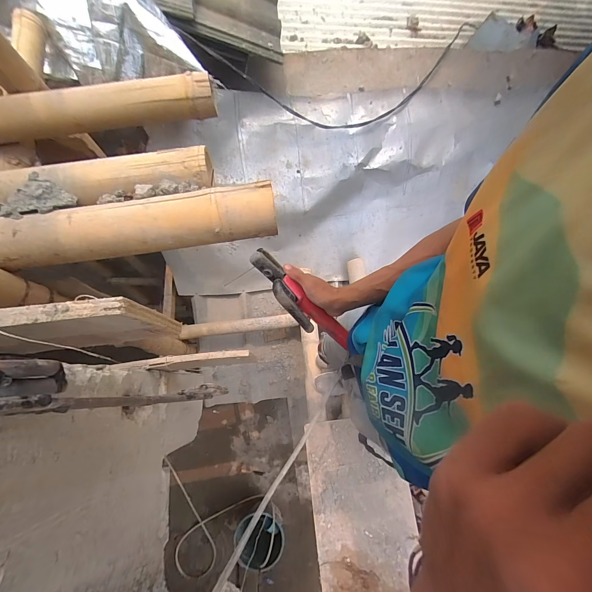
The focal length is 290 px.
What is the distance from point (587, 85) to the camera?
0.628ft

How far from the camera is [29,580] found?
268mm

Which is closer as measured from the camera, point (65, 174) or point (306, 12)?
point (65, 174)

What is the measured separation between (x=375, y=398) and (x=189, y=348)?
132.7 centimetres

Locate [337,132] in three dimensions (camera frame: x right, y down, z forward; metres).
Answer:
(0.185, -0.719, 1.309)

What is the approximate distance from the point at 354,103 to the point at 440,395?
1.43 m

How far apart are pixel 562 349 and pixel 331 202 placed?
52.91 inches

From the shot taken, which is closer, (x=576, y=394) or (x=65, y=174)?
(x=576, y=394)

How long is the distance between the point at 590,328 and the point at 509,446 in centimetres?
12.8

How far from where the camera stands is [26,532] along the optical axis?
0.899 ft

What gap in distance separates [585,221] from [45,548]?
532 millimetres

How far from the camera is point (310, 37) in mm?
1680

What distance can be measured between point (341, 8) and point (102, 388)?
97.41 inches

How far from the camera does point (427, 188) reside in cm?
146.9

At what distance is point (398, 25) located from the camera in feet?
6.04

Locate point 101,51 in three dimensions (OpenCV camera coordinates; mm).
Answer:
(-586, -735, 906)

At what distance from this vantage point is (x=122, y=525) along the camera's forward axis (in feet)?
1.35

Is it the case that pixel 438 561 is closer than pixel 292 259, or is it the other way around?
pixel 438 561

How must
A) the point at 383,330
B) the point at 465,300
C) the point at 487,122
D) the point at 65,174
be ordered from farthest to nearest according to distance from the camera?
the point at 487,122
the point at 65,174
the point at 383,330
the point at 465,300

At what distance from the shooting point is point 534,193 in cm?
21.3

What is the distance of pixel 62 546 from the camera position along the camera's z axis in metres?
0.31

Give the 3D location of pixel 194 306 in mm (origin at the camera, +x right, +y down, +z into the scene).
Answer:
(-562, 61, 1631)

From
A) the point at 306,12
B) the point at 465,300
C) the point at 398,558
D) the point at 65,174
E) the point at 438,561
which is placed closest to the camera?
the point at 438,561
